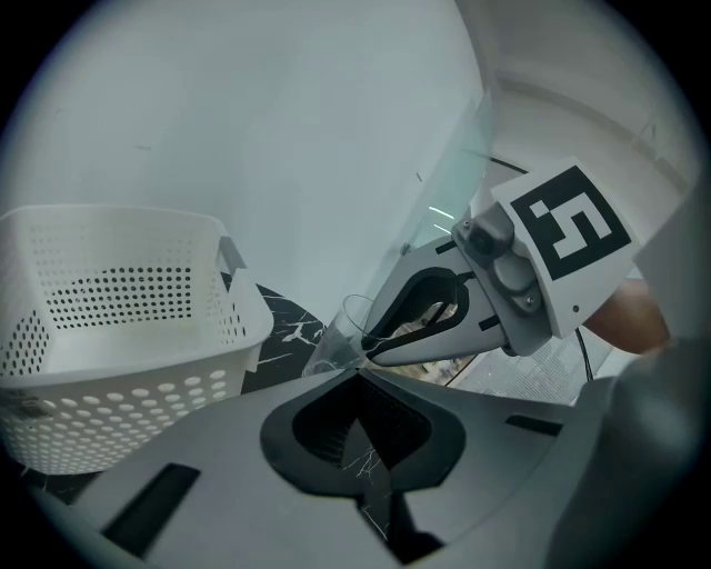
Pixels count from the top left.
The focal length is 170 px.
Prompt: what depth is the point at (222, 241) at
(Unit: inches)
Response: about 6.5 inches

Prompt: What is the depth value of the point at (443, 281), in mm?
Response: about 127 millimeters

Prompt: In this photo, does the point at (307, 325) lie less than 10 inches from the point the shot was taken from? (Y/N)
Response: N

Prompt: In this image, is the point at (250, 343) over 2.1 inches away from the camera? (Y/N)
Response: Y

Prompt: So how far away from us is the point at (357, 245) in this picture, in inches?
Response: about 31.9 inches

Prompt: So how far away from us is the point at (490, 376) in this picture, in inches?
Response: about 48.8 inches

